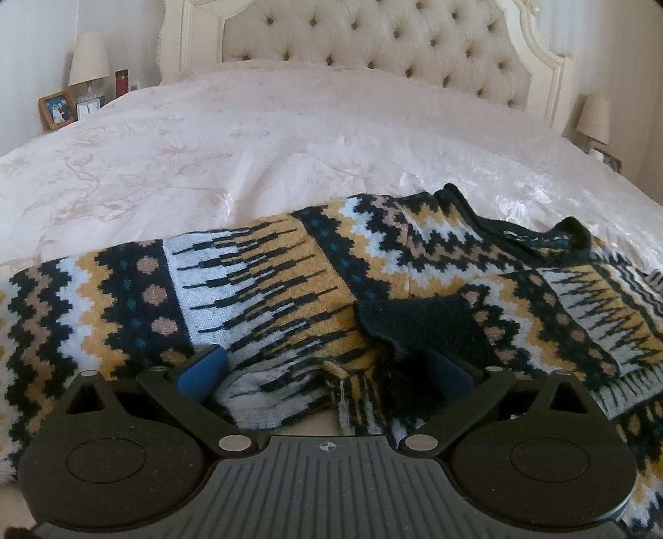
nearer the camera? the point at column 164, row 269 or the point at column 369, row 29 The point at column 164, row 269 is in front.
Tell me the distance from the camera to the point at column 499, row 356. It's roughly 5.1in from the lens.
what's the real distance the point at column 518, row 270 to the point at column 60, row 319 They're about 10.8in apart.
